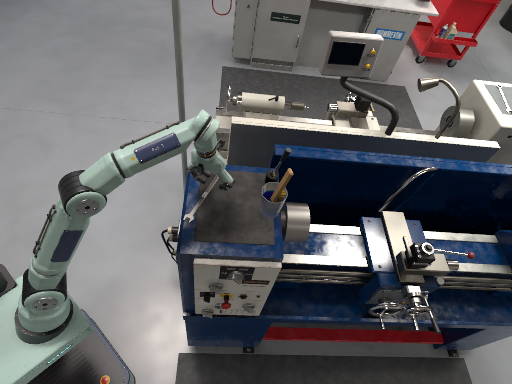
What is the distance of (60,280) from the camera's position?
3.487ft

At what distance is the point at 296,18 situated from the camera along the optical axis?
344.8 centimetres

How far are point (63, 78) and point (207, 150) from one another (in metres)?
3.17

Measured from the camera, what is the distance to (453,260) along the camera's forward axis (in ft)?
4.79

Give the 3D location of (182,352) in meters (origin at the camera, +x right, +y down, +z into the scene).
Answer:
(-0.451, 0.986, 2.108)

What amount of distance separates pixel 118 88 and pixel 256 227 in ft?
9.42

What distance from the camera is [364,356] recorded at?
2231 mm

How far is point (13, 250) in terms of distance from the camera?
92.06 inches

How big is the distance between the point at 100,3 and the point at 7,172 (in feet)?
8.96

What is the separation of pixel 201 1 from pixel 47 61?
2.19m

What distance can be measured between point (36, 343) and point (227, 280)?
25.76 inches

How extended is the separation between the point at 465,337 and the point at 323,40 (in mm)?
3147

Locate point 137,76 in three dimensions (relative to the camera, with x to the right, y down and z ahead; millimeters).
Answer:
(-1233, -1202, 3572)

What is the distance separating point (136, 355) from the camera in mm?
2065

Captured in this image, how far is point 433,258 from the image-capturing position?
134.9 cm

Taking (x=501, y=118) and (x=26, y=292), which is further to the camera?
(x=501, y=118)

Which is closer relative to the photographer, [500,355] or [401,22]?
[500,355]

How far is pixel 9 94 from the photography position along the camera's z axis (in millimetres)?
3182

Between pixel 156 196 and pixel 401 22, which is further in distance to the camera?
pixel 401 22

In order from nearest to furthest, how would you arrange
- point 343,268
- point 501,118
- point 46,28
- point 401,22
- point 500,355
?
point 343,268
point 501,118
point 500,355
point 401,22
point 46,28

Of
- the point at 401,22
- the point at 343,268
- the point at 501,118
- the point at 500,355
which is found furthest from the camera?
the point at 401,22

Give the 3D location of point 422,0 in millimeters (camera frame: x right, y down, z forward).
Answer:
(1679, -1931, 3460)

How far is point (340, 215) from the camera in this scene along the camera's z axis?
1.96 metres
